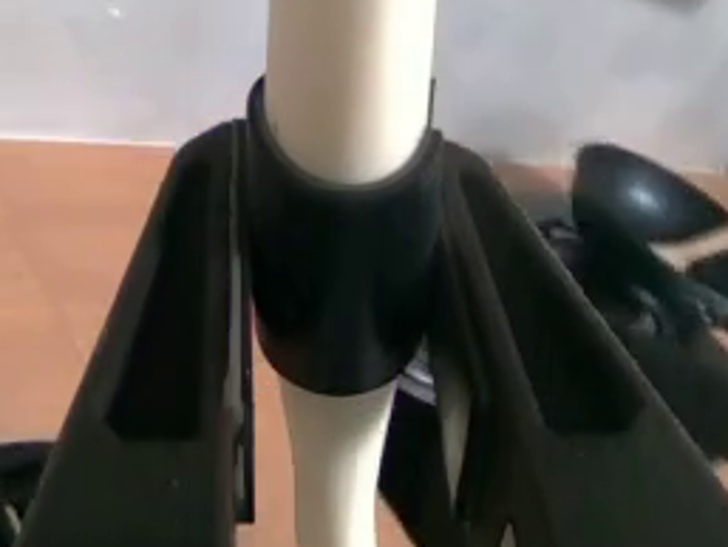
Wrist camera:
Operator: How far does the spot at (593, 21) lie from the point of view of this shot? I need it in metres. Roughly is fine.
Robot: ~1.10 m.
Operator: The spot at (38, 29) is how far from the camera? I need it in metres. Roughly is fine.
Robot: ~0.75 m.
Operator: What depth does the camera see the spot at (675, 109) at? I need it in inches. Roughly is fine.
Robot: ~56 in.
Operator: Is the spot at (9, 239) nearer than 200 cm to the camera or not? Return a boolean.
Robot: True
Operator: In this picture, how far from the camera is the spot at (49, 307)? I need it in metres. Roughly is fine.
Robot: ~0.66 m.
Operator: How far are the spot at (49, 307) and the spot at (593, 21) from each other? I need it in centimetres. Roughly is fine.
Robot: ~75 cm.
